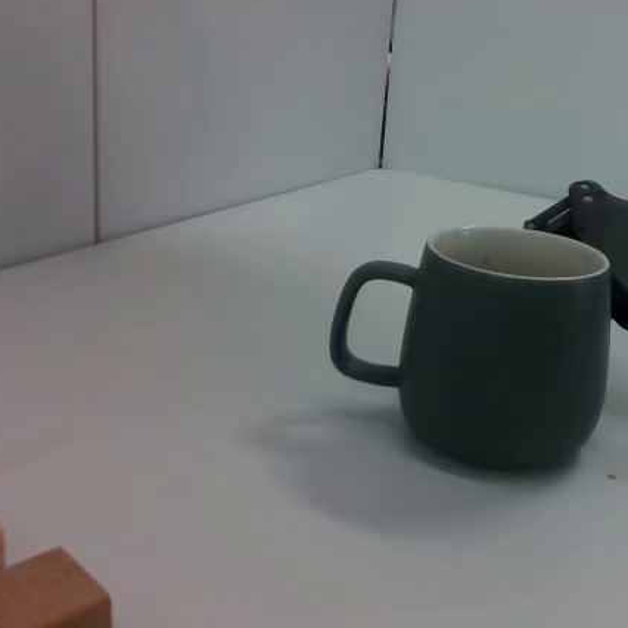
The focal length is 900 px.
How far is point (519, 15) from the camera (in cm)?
85.3
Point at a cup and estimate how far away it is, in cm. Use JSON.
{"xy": [506, 364], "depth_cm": 36.0}
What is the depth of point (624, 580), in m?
0.320
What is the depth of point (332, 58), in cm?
81.1
